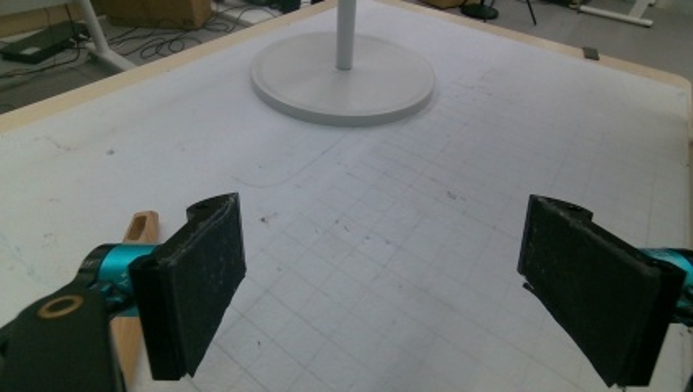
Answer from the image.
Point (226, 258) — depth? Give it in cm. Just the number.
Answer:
8.8
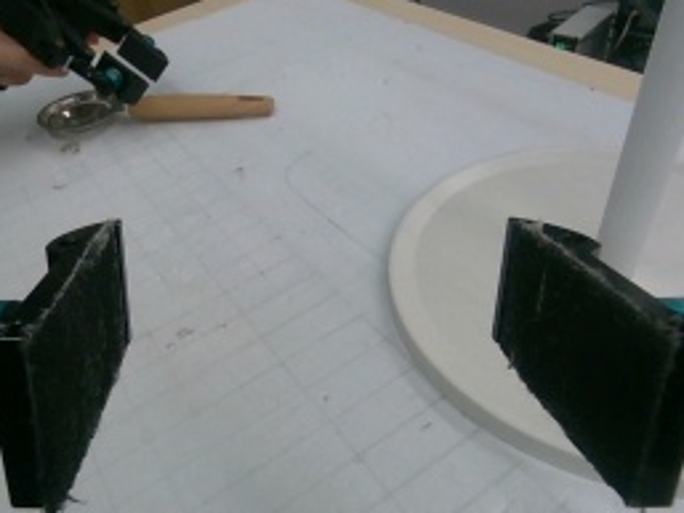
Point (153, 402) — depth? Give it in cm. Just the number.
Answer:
26.5
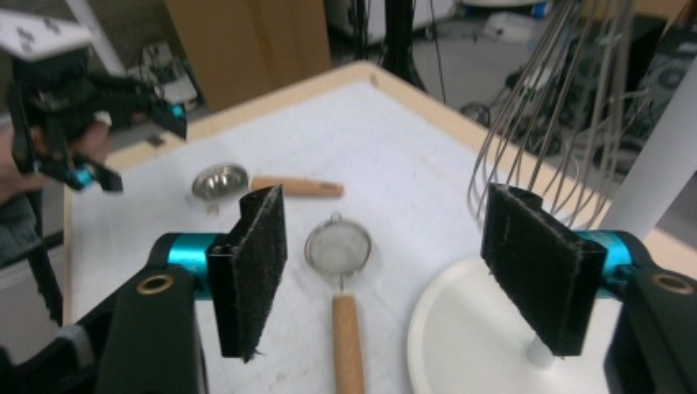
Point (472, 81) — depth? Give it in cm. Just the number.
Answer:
193.1
